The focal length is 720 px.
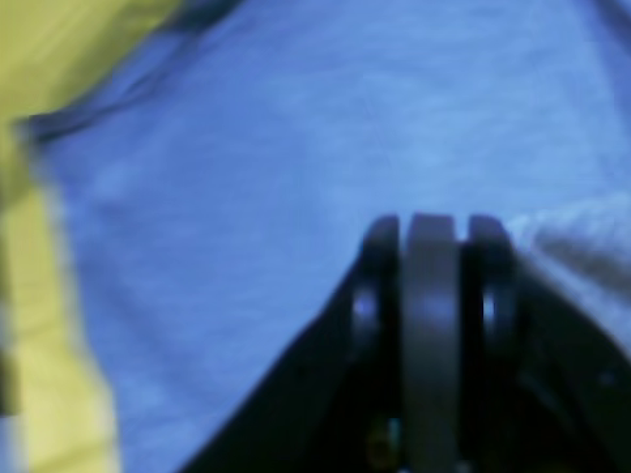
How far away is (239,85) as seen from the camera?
16.54 inches

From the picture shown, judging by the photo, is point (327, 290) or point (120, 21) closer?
point (327, 290)

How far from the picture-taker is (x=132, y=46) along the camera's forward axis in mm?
488

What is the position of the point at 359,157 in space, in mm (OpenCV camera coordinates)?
(23, -38, 354)

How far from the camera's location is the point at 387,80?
37.0cm

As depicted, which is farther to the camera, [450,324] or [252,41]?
[252,41]

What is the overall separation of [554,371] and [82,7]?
52.0cm

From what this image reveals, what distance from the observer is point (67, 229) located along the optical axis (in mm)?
431

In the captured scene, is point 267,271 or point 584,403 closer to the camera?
point 584,403

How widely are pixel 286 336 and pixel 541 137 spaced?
0.143 metres

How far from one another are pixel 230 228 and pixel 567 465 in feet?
1.010

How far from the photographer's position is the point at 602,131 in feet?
0.969

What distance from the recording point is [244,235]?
36.5 centimetres

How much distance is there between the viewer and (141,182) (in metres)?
0.421

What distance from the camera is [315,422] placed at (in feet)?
0.246

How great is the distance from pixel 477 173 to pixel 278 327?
113 millimetres

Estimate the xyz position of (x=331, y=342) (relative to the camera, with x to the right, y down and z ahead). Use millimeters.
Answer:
(2, 14, 91)

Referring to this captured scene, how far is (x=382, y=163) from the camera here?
0.345 meters

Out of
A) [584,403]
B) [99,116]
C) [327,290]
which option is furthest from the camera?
[99,116]

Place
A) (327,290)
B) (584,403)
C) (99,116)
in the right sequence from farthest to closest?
(99,116)
(327,290)
(584,403)

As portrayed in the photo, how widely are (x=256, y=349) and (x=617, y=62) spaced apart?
20.6cm

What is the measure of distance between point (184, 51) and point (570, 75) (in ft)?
0.784

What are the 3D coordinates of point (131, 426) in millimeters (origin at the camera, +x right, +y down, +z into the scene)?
(-82, 88, 340)
